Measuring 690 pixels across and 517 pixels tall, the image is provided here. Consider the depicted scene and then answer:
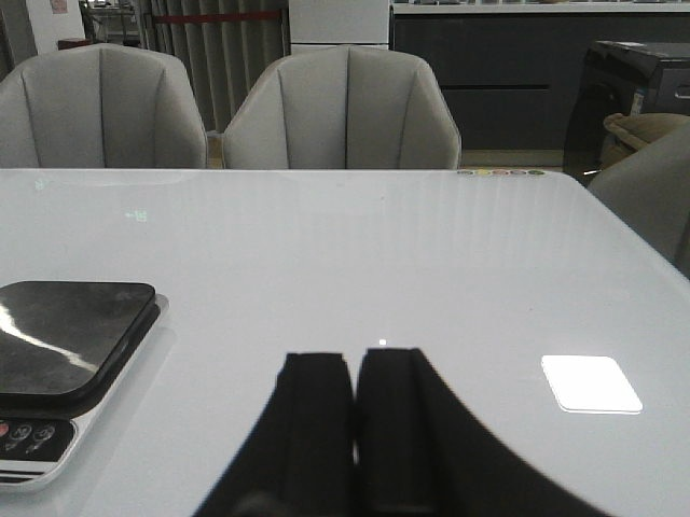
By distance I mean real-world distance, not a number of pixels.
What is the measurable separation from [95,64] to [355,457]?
1267mm

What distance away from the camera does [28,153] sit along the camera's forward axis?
1.122 metres

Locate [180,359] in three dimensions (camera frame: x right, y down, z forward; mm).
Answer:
(-129, 90, 426)

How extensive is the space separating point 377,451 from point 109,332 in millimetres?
349

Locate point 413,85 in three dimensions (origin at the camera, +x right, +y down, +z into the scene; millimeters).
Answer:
(146, -326, 1082)

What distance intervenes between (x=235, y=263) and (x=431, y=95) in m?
0.648

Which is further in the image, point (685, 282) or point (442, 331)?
point (685, 282)

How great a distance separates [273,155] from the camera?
1.128 m

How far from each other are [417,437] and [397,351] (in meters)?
0.031

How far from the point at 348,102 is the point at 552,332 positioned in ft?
2.639

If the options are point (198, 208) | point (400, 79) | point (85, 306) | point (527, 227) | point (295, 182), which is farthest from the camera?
point (400, 79)

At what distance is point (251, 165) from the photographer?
3.608 ft

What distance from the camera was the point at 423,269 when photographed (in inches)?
22.25

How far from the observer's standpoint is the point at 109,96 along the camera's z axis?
1157 millimetres

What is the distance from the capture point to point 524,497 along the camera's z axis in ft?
0.233

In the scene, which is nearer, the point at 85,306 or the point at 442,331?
the point at 85,306

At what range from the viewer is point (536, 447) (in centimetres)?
34.5

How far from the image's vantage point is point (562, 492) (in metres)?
0.073

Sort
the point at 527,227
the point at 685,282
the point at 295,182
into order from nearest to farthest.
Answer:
the point at 685,282, the point at 527,227, the point at 295,182

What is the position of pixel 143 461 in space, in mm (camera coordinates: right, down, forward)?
(-123, 134, 332)

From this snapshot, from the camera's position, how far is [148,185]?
816 millimetres

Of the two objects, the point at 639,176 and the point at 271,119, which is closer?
the point at 639,176

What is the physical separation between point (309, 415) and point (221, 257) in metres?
0.512
